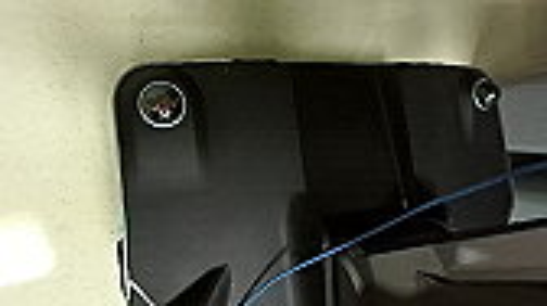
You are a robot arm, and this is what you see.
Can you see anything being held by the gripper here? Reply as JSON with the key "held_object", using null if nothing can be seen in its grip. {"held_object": null}
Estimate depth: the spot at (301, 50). 73.1 centimetres.
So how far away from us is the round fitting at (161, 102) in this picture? 34.7 centimetres.
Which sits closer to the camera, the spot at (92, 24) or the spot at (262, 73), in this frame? The spot at (262, 73).
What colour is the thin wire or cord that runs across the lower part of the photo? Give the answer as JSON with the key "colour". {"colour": "blue"}
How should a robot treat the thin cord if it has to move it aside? Lift it gently, without pulling or snagging.
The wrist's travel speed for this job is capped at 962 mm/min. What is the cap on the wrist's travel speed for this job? The wrist's travel speed is capped at 962 mm/min.
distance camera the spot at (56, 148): 56.5 centimetres.
